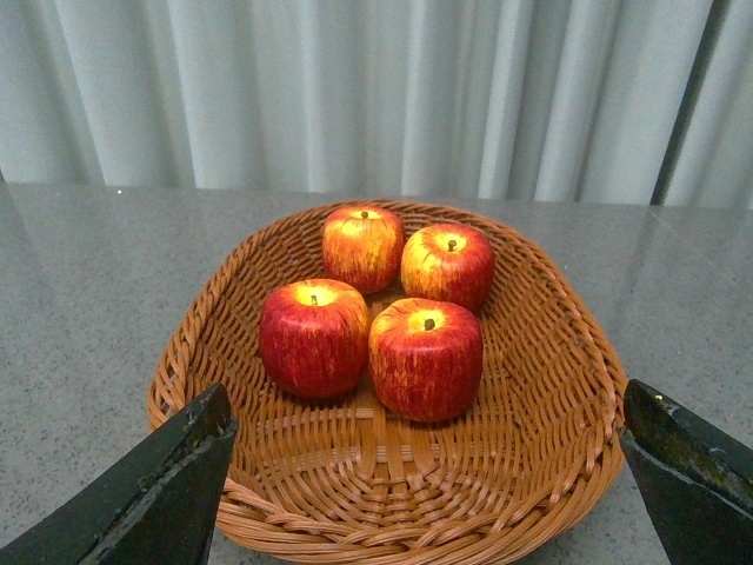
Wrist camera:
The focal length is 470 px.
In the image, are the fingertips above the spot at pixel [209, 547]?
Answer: Yes.
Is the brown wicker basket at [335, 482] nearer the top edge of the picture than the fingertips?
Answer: No.
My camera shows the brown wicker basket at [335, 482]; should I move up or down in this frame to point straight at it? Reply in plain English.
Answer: Should be down.
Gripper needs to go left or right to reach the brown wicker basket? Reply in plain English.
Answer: I'm going with left.
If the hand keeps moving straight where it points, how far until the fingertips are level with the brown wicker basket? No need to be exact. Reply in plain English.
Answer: Still 83 mm.
